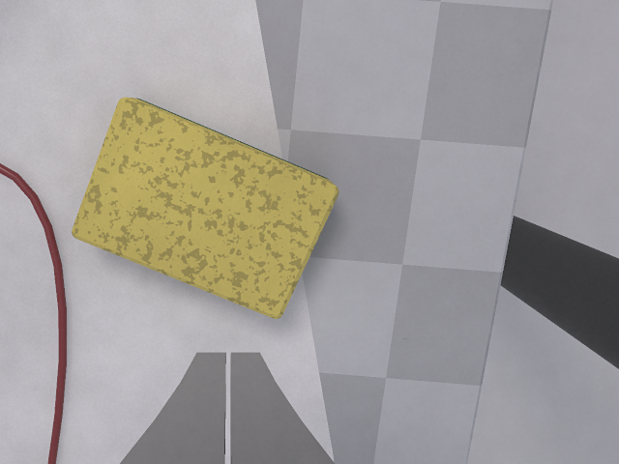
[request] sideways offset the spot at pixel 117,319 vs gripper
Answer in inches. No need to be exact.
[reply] 2 left
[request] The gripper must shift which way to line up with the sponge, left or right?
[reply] left
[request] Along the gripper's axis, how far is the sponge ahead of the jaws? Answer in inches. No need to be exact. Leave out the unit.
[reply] 4
